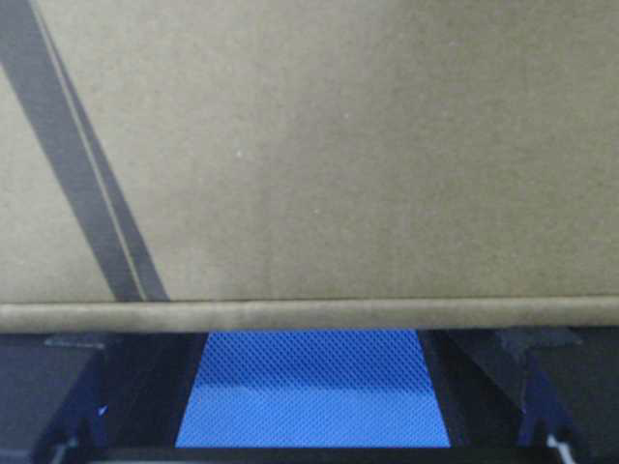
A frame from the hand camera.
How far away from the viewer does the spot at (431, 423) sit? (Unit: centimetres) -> 19.3 centimetres.
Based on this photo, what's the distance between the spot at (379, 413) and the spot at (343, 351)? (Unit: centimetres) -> 2.4 centimetres.
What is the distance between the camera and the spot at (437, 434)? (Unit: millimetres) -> 194 millimetres.
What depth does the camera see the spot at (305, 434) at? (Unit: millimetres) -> 196 millimetres.
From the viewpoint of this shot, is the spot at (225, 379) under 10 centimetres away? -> No.
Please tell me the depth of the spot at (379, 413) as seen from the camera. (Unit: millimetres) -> 193 millimetres.
